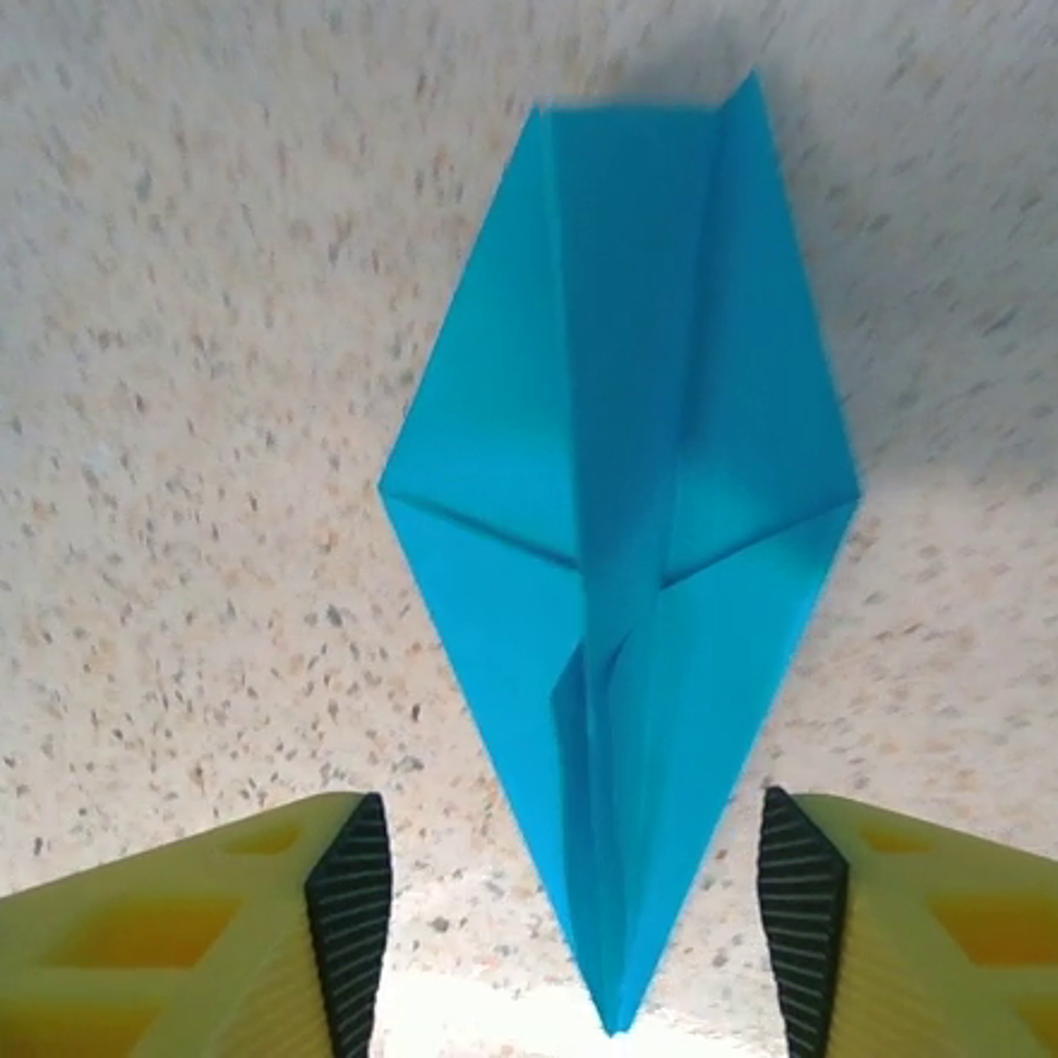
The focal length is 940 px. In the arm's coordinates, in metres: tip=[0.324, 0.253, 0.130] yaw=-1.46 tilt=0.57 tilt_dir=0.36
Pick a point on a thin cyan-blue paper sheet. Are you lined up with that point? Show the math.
Thin cyan-blue paper sheet: at (694, 493)
Where the gripper would land: (652, 705)
Offset right in the picture ≈ 0.010 m
Offset up in the picture ≈ 0.044 m
Picture right, in the arm's axes = (cos(yaw), sin(yaw)) = (cos(-1.46), sin(-1.46)) = (0.111, -0.994)
Picture up, in the arm's axes = (-sin(yaw), cos(yaw)) = (0.994, 0.111)
Move = offset right · picture right + offset up · picture up = 0.010 · (0.111, -0.994) + 0.044 · (0.994, 0.111) = (0.045, -0.005) m
Goal = tip + move = (0.324, 0.253) + (0.045, -0.005) = (0.369, 0.248) m
Distance to move = √(0.045² + (-0.005)²) = 0.045 m
Lined up (within 0.02 m)? 0.045 ≥ 0.02, so no
